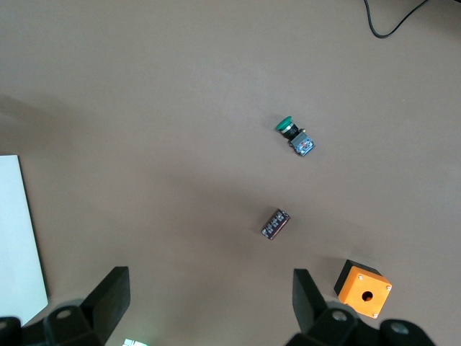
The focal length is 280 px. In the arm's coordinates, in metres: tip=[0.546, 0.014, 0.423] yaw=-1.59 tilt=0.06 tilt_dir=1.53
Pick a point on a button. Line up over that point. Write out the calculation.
Button: at (294, 135)
Spot straight below the gripper: (237, 179)
Offset right in the picture ≈ 0.117 m
Offset up in the picture ≈ 0.090 m
Picture right, in the arm's axes = (cos(yaw), sin(yaw)) = (cos(-1.59), sin(-1.59)) = (-0.019, -1.000)
Picture up, in the arm's axes = (-sin(yaw), cos(yaw)) = (1.000, -0.019)
Move = offset right * picture right + offset up * picture up = 0.117 * (-0.019, -1.000) + 0.090 * (1.000, -0.019) = (0.088, -0.119) m
Goal = tip + move = (0.546, 0.014) + (0.088, -0.119) = (0.634, -0.105) m
Distance to move = sqrt(0.088^2 + (-0.119)^2) = 0.148 m
Lined up before the move (within 0.02 m)? 0.148 >= 0.02, so no
